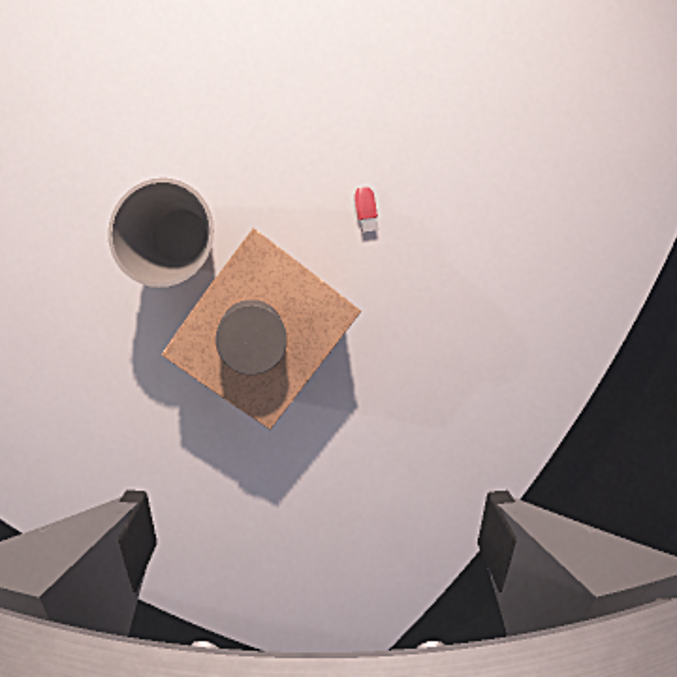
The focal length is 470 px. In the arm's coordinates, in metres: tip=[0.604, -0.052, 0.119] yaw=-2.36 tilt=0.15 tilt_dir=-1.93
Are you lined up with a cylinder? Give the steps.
Cylinder: pixel (251, 337)
Where the gripper would land: (276, 354)
Error right in the picture: about -0.017 m
Error up in the picture: about 0.018 m
Picture right, in the arm's axes = (cos(yaw), sin(yaw)) = (cos(-2.36), sin(-2.36)) = (-0.710, -0.704)
Picture up, in the arm's axes = (-sin(yaw), cos(yaw)) = (0.704, -0.710)
Move = error right * picture right + error up * picture up = -0.017 * (-0.710, -0.704) + 0.018 * (0.704, -0.710) = (0.025, -0.001) m
New position = tip + move = (0.604, -0.052) + (0.025, -0.001) = (0.629, -0.053) m
Distance to move = sqrt(0.025^2 + (-0.001)^2) = 0.025 m
Lined up (within 0.02 m)? 0.025 >= 0.02, so no
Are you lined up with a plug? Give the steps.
Plug: pixel (365, 209)
Where the gripper would land: (276, 354)
Error right in the picture: about 0.081 m
Error up in the picture: about 0.108 m
Picture right, in the arm's axes = (cos(yaw), sin(yaw)) = (cos(-2.36), sin(-2.36)) = (-0.710, -0.704)
Picture up, in the arm's axes = (-sin(yaw), cos(yaw)) = (0.704, -0.710)
Move = error right * picture right + error up * picture up = 0.081 * (-0.710, -0.704) + 0.108 * (0.704, -0.710) = (0.019, -0.134) m
New position = tip + move = (0.604, -0.052) + (0.019, -0.134) = (0.623, -0.186) m
Distance to move = sqrt(0.019^2 + (-0.134)^2) = 0.135 m
Lined up (within 0.02 m)? 0.135 >= 0.02, so no
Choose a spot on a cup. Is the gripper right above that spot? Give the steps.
Cup: pixel (160, 232)
Where the gripper would land: (276, 354)
Error right in the picture: about -0.096 m
Error up in the picture: about 0.091 m
Picture right, in the arm's axes = (cos(yaw), sin(yaw)) = (cos(-2.36), sin(-2.36)) = (-0.710, -0.704)
Picture up, in the arm's axes = (-sin(yaw), cos(yaw)) = (0.704, -0.710)
Move = error right * picture right + error up * picture up = -0.096 * (-0.710, -0.704) + 0.091 * (0.704, -0.710) = (0.132, 0.003) m
New position = tip + move = (0.604, -0.052) + (0.132, 0.003) = (0.736, -0.049) m
Distance to move = sqrt(0.132^2 + 0.003^2) = 0.132 m
Lined up (within 0.02 m)? 0.132 >= 0.02, so no
